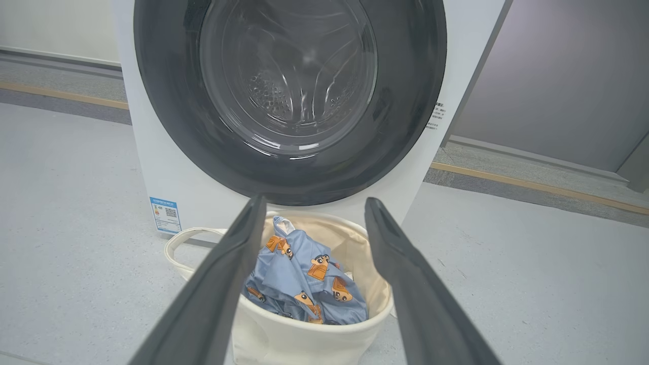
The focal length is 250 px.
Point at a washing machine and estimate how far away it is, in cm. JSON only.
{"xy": [296, 95], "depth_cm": 48.1}
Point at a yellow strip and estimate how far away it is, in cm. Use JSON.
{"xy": [465, 171], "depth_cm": 121.6}
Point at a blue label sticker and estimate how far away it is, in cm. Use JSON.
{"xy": [165, 208], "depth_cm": 61.4}
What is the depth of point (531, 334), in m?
0.638
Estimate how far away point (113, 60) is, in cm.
121.8
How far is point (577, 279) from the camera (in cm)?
84.0
